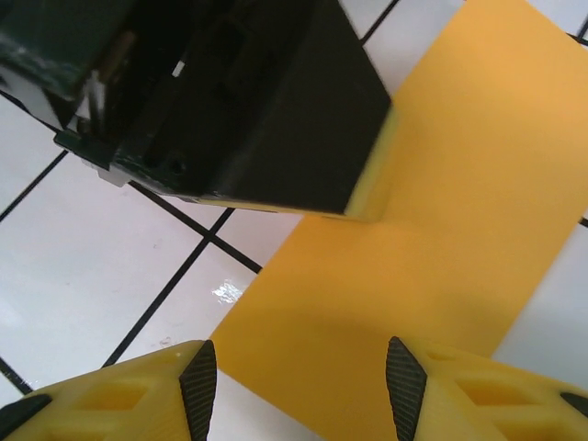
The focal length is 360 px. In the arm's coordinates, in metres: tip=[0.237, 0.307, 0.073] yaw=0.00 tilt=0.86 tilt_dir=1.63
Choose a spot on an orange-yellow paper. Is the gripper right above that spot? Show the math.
Orange-yellow paper: at (487, 165)
Going straight down, the gripper lands at: (312, 365)
Offset right in the picture ≈ 0.087 m
Offset up in the picture ≈ 0.088 m
Picture right, in the arm's axes = (cos(yaw), sin(yaw)) = (cos(0.00), sin(0.00)) = (1.000, 0.000)
Picture up, in the arm's axes = (-sin(yaw), cos(yaw)) = (0.000, 1.000)
Move = offset right * picture right + offset up * picture up = 0.087 * (1.000, 0.000) + 0.088 * (0.000, 1.000) = (0.087, 0.088) m
New position = tip + move = (0.237, 0.307) + (0.087, 0.088) = (0.324, 0.395) m
Distance to move = sqrt(0.087^2 + 0.088^2) = 0.124 m
Lined up (within 0.02 m)? 0.124 >= 0.02, so no
